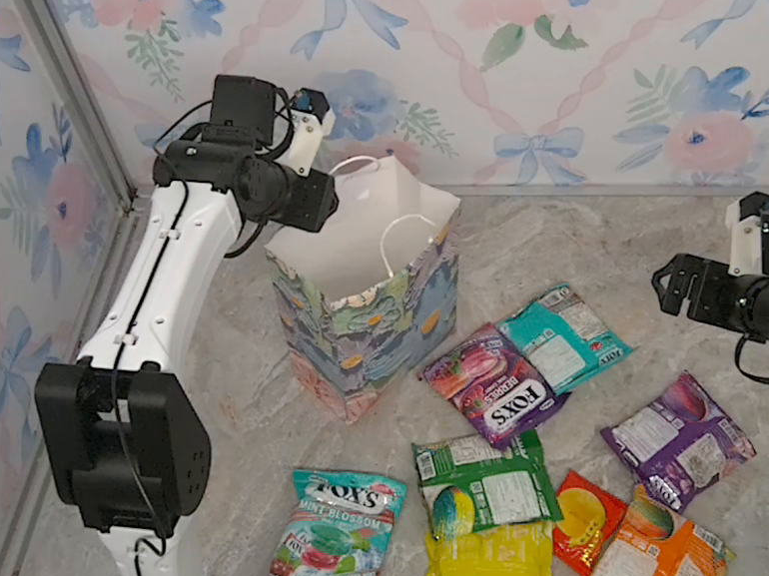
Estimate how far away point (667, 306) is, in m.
0.793
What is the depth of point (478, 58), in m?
1.086
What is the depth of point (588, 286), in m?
1.113
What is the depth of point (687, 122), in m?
1.172
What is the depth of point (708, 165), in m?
1.241
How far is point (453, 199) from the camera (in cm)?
85.8
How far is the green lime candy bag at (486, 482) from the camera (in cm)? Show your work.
Edge pixels: (421, 491), (551, 474)
Physical size ≈ 16.3 cm
Size in pixels = √((551 - 421)² + (491 - 474)²) = 131 px
Focal length ≈ 750 px
Distance = focal length × physical size / size in pixels = 750 × 16.3 / 131 = 93.3 cm
